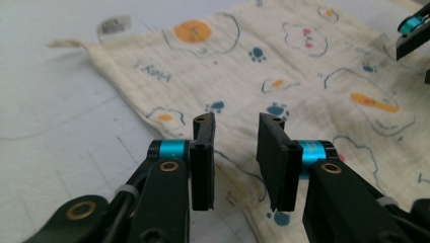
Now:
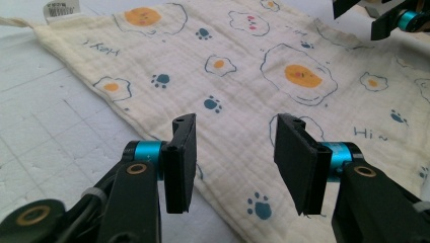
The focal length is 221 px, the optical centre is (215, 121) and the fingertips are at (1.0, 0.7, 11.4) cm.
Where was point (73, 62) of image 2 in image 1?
[126, 90]
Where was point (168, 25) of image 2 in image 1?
[220, 42]
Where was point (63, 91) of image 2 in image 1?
[117, 126]
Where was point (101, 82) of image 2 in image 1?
[154, 114]
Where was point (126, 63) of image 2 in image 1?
[178, 91]
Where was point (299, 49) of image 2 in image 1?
[361, 74]
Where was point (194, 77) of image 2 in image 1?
[248, 108]
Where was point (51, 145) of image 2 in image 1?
[106, 192]
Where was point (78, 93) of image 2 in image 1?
[131, 129]
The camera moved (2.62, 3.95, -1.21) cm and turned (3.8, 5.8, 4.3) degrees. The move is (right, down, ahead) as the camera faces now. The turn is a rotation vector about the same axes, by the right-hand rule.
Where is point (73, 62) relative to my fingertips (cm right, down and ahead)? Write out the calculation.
Match in image 1: (126, 90)
Lens distortion: small
Without the rotation = (126, 90) rotated by (-3.8, -5.8, -4.3) degrees = (98, 112)
Parallax in y = 112 − 62 = 50 px
Pixels from centre = 112 − 121 = -9 px
Depth = (focal length × move down − pixels from centre × move ahead) / parallax = (221 × 3.95 − (-9) × (-1.21)) / 50 = (872.95 − 10.89) / 50 = 862.06 / 50 = 17.2 cm
Right of the camera = (x − centre x) × depth / focal length = (73 − 215) × 17.2 / 221 = -11.1 cm
Down from the camera = (y − centre y) × depth / focal length = (62 − 121) × 17.2 / 221 = -4.6 cm
From the fingertips = (right, down, depth) − fingertips = (-11.1, -4.6, 17.2) − (1.0, 0.7, 11.4) = (-12.1, -5.3, 5.8) cm
Between the fingers? no
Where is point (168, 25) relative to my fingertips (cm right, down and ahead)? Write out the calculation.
Match in image 1: (220, 42)
Lens distortion: small
Without the rotation = (220, 42) rotated by (-3.8, -5.8, -4.3) degrees = (192, 59)
Parallax in y = 59 − 25 = 34 px
Pixels from centre = 59 − 121 = -62 px
Depth = (focal length × move down − pixels from centre × move ahead) / parallax = (221 × 3.95 − (-62) × (-1.21)) / 34 = (872.95 − 75.02) / 34 = 797.93 / 34 = 23.5 cm
Right of the camera = (x − centre x) × depth / focal length = (168 − 215) × 23.5 / 221 = -5.0 cm
Down from the camera = (y − centre y) × depth / focal length = (25 − 121) × 23.5 / 221 = -10.2 cm
From the fingertips = (right, down, depth) − fingertips = (-5.0, -10.2, 23.5) − (1.0, 0.7, 11.4) = (-6.0, -10.9, 12.1) cm
Between the fingers? no
